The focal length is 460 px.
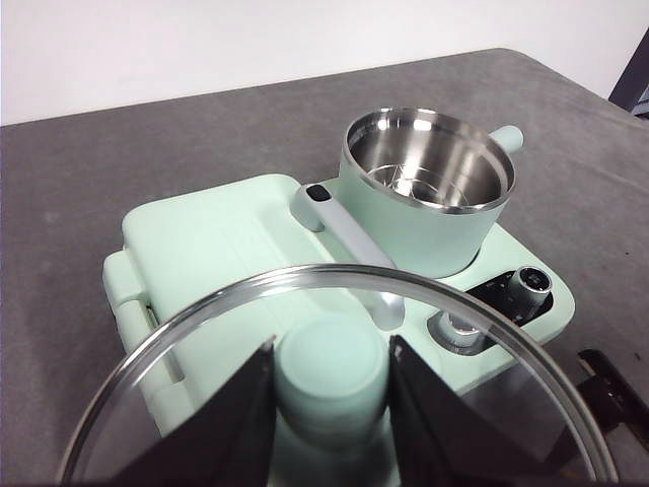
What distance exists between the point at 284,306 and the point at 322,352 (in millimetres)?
223

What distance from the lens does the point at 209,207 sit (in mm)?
406

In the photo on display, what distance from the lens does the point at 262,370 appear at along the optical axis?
10.1 centimetres

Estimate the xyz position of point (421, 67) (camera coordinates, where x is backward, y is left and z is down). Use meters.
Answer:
(-0.885, -0.170, -0.338)

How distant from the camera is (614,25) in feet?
4.010

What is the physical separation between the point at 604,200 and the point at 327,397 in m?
0.679

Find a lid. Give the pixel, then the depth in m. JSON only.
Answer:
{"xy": [335, 376], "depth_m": 0.108}

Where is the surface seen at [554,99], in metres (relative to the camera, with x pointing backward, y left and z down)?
(-0.869, -0.416, -0.270)

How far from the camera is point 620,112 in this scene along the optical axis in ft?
2.863

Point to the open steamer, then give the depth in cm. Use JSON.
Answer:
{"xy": [426, 208], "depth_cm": 36.4}

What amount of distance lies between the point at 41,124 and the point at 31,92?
0.039 meters

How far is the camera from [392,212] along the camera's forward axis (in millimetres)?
378

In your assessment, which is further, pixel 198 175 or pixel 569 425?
pixel 198 175

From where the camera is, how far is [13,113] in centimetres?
58.7

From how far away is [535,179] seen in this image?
26.37 inches

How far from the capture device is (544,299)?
0.414 m

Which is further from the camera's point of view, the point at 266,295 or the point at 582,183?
the point at 582,183

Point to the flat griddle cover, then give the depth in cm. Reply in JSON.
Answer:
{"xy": [224, 245], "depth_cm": 37.7}

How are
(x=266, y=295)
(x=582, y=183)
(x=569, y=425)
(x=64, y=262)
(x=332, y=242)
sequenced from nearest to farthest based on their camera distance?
(x=569, y=425) → (x=266, y=295) → (x=332, y=242) → (x=64, y=262) → (x=582, y=183)
